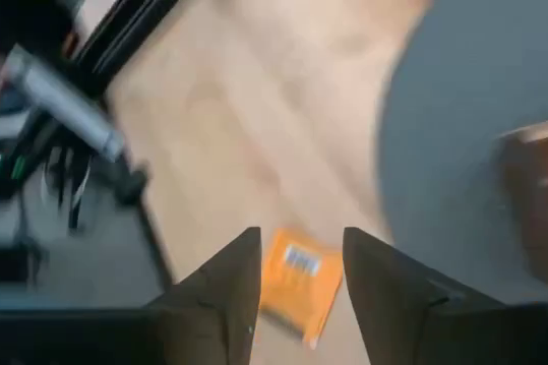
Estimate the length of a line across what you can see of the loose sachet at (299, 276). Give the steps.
Actual size: about 7.4 cm
Edge pixels: (281, 324), (314, 239)
Size in pixels = sqrt((314 - 281)^2 + (324 - 239)^2) = 91 px
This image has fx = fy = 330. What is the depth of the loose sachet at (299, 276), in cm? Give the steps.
Depth = focal length * actual size / size in pixels = 330 * 7.4 / 91 = 26.8 cm
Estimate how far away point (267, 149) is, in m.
0.303
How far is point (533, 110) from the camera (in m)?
0.206
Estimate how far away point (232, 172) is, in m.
0.319
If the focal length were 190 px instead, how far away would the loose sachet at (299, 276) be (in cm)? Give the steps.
Depth = focal length * actual size / size in pixels = 190 * 7.4 / 91 = 15.5 cm
